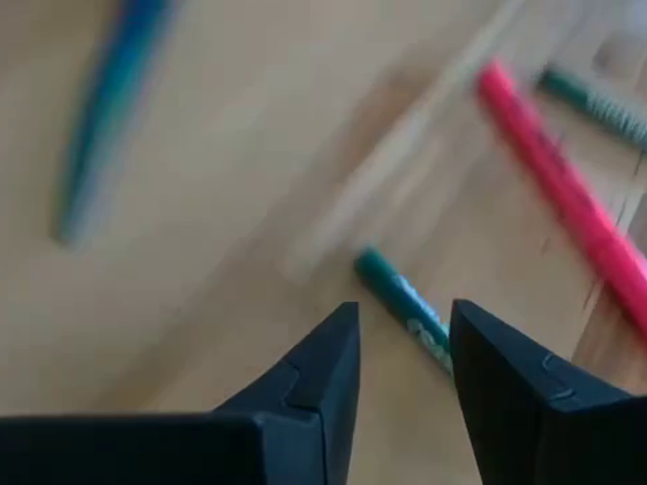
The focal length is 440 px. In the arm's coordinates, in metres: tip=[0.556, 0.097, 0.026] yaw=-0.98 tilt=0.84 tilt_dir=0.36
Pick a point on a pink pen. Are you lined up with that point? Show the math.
Pink pen: pixel (596, 231)
Going straight down, the gripper lands at: (382, 337)
Error right in the image ≈ 0.073 m
Error up in the image ≈ 0.039 m
Image right, in the arm's axes = (cos(yaw), sin(yaw)) = (cos(-0.98), sin(-0.98)) = (0.557, -0.830)
Image up, in the arm's axes = (-sin(yaw), cos(yaw)) = (0.830, 0.557)
Move = error right × image right + error up × image up = 0.073 × (0.557, -0.830) + 0.039 × (0.830, 0.557) = (0.073, -0.039) m
New position = tip + move = (0.556, 0.097) + (0.073, -0.039) = (0.629, 0.058) m
Length of the move = √(0.073² + (-0.039)²) = 0.083 m
Lined up (within 0.02 m)? 0.083 ≥ 0.02, so no
